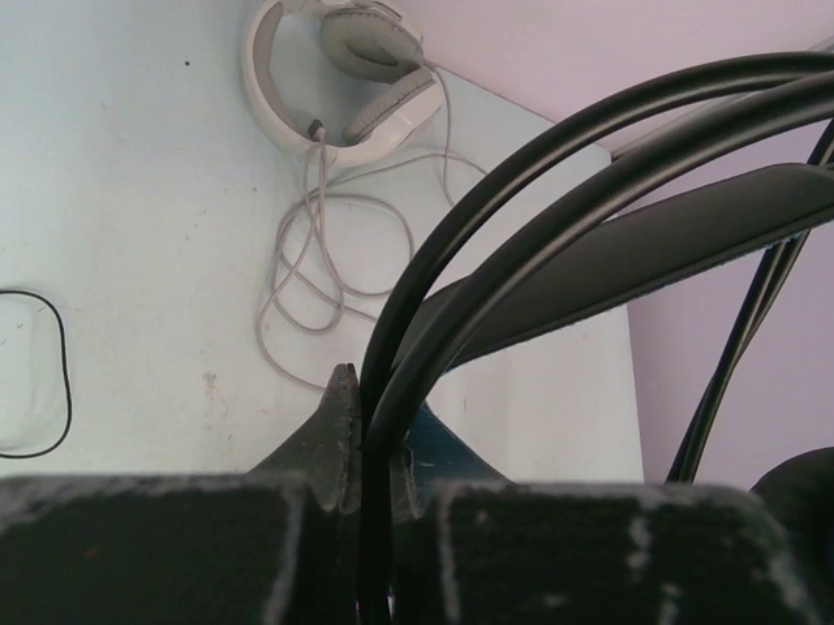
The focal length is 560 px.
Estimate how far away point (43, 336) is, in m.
0.418
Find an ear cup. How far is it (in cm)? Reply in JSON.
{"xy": [416, 81], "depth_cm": 56.0}
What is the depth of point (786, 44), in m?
0.686
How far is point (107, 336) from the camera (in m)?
0.443
